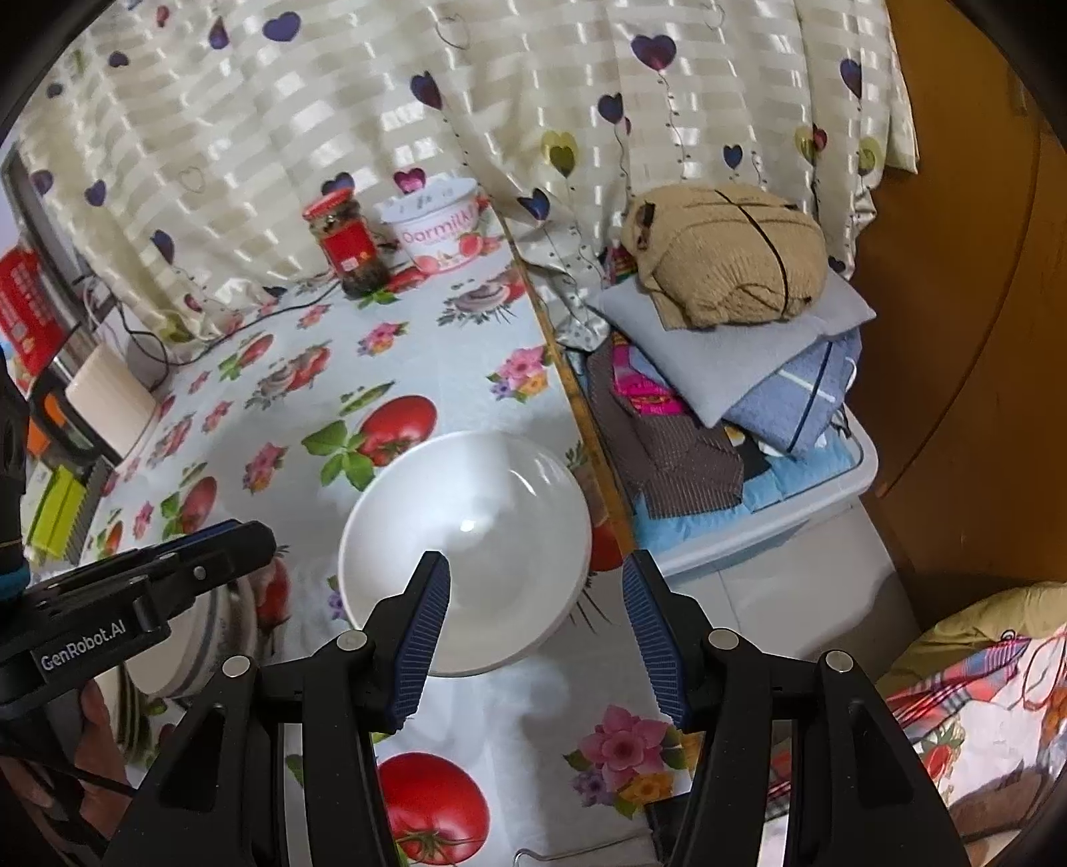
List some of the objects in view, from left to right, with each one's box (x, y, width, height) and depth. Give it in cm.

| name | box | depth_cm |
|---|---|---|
| glass jar with red lid | [303, 187, 86, 111] | 35.7 |
| white bowl | [339, 431, 252, 245] | 18.5 |
| white plastic tub | [379, 177, 103, 98] | 37.6 |
| brown knitted garment | [586, 339, 157, 179] | 52.0 |
| gray pillow | [587, 269, 288, 158] | 46.3 |
| brown knitted garment | [622, 184, 205, 145] | 39.3 |
| blue folded cloth | [633, 430, 225, 124] | 50.4 |
| white plastic storage bin | [654, 410, 224, 167] | 50.8 |
| blue folded cloth | [724, 328, 138, 127] | 46.3 |

